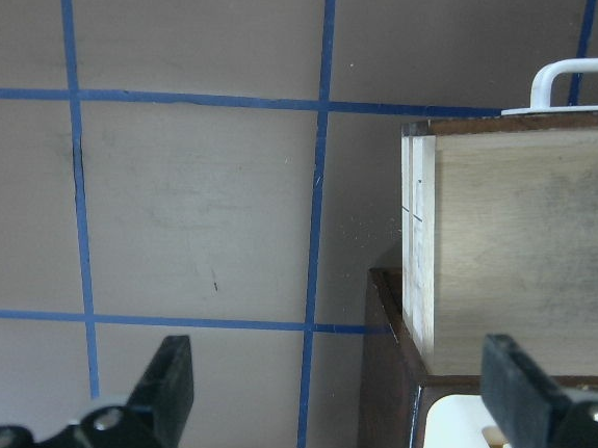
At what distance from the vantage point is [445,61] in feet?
1.497

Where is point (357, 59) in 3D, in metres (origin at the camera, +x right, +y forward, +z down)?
(0.055, 0.456, -0.155)

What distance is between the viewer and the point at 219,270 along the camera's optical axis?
51.3cm

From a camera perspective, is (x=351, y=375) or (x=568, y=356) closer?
(x=568, y=356)

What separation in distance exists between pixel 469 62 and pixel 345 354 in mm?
327

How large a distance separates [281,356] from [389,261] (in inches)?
6.28

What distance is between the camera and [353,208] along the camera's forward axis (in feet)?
1.622

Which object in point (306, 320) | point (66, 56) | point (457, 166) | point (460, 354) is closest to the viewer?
point (457, 166)

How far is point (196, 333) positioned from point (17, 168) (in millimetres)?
247

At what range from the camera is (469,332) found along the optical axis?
389mm

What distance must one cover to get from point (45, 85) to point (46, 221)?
0.136m

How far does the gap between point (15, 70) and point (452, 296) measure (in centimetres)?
44.5

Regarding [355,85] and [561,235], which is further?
[355,85]

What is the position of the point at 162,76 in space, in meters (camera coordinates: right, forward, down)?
(-0.129, 0.460, -0.140)

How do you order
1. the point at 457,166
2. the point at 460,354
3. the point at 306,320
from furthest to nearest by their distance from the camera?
the point at 306,320
the point at 460,354
the point at 457,166

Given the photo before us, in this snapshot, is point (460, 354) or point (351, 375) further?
point (351, 375)

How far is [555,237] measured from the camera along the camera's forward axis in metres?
0.375

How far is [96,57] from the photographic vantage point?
17.91 inches

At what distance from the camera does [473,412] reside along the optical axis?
0.961 ft

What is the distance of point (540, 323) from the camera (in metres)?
0.387

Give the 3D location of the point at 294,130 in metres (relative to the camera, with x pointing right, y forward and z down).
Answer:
(-0.004, 0.473, -0.091)

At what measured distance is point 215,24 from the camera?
0.447 meters

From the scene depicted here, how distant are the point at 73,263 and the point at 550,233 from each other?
453 mm
